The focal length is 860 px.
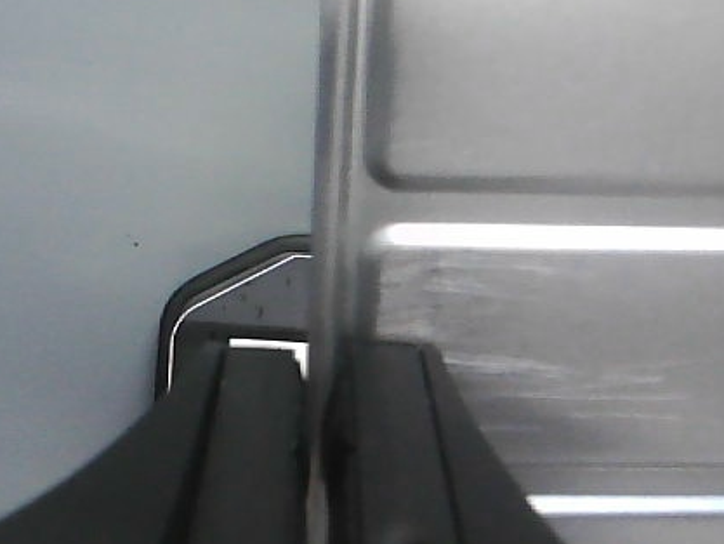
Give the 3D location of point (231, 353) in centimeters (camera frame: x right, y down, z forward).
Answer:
(-1.8, 1.1, 11.6)

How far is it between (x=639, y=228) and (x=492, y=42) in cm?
3.9

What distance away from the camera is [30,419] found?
96.7 cm

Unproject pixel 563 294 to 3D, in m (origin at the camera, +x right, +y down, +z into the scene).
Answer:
(0.033, 0.004, 0.146)

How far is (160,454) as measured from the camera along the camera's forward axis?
0.09 m

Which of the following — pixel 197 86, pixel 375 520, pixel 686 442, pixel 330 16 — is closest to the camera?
pixel 375 520

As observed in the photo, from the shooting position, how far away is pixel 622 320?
0.490 ft

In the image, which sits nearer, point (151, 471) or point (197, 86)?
point (151, 471)

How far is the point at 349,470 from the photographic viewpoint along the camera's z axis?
93mm

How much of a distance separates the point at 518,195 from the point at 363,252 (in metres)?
0.03

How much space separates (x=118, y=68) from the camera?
0.93 m

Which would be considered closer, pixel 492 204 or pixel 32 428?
pixel 492 204

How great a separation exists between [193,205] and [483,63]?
0.85m

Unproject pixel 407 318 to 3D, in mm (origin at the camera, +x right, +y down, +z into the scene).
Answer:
(7, 7, 138)

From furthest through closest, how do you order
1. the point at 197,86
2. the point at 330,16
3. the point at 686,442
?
the point at 197,86, the point at 686,442, the point at 330,16

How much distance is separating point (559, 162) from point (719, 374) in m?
0.05

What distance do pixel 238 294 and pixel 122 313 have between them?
22.7 centimetres

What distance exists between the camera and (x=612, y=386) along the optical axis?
15.2cm

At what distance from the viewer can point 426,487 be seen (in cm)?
8.8

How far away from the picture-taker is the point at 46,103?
92.0 cm

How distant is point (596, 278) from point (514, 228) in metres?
0.02

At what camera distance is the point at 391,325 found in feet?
0.45

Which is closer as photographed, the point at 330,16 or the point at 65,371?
the point at 330,16
